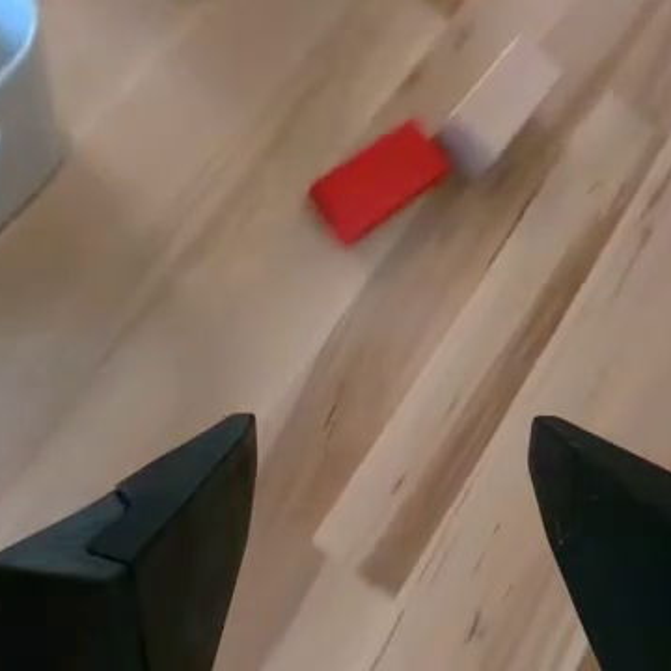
Q1. A tight bounding box around the red block at (375, 183) must grow to also include the wood block at (487, 120). Which side edge has to be pushed outward, the left or right one?
A1. right

Q2. In pixel coordinates, is x of the wood block at (487, 120) minus x of the red block at (375, 183) negative or positive?
A2. positive

